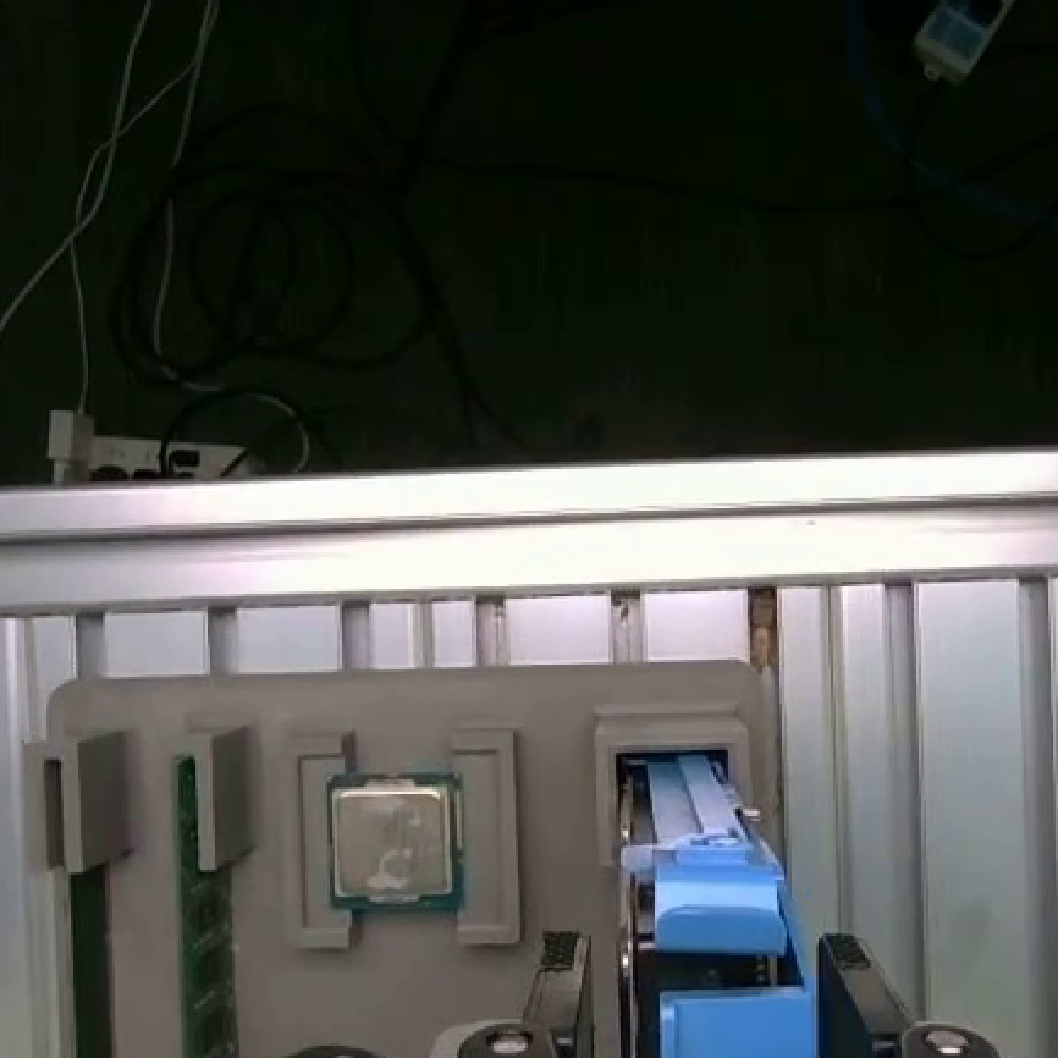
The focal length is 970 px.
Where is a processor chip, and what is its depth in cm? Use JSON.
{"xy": [394, 844], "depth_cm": 26.3}
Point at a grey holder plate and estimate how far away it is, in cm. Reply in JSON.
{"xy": [531, 709], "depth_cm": 27.4}
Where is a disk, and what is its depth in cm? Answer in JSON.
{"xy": [722, 912], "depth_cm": 12.9}
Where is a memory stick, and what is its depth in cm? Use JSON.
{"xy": [199, 939], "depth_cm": 25.5}
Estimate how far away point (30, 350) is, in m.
1.119
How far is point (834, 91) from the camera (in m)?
1.090
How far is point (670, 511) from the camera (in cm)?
28.3
